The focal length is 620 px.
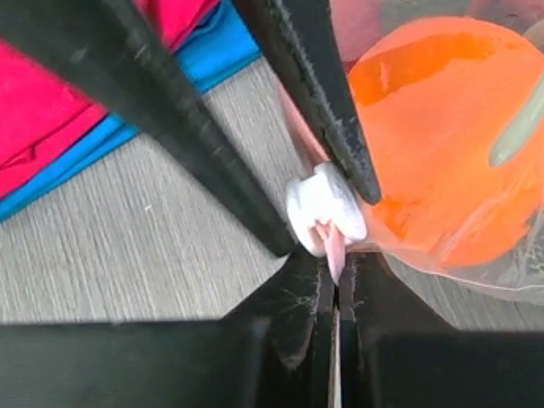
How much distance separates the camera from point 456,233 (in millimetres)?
177

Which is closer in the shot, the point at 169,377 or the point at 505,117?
the point at 169,377

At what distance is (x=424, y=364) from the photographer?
0.111 feet

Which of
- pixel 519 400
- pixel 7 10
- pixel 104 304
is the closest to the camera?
pixel 519 400

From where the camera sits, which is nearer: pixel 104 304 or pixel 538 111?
pixel 538 111

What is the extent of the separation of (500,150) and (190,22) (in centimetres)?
23.0

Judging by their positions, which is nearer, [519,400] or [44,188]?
[519,400]

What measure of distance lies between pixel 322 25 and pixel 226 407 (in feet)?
0.22

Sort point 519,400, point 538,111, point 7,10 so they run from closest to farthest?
point 519,400 < point 7,10 < point 538,111

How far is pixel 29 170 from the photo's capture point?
0.38 meters

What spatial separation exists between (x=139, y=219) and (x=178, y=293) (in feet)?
0.17

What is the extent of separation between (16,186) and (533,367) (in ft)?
1.24

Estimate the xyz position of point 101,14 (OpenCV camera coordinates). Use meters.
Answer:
(-0.020, -0.023, 0.076)

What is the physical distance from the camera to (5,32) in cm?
7.2

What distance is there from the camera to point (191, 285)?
363mm

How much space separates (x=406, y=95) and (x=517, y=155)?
38 millimetres

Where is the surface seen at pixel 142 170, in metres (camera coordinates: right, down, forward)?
(-0.076, -0.020, 0.383)

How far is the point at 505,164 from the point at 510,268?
1.66 inches

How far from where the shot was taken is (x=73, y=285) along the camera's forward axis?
376 millimetres

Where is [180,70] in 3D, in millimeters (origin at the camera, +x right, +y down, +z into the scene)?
(-12, -19, 87)

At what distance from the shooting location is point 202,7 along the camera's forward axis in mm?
351

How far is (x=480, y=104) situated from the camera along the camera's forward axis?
17.8cm

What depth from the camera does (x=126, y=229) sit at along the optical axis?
377 millimetres
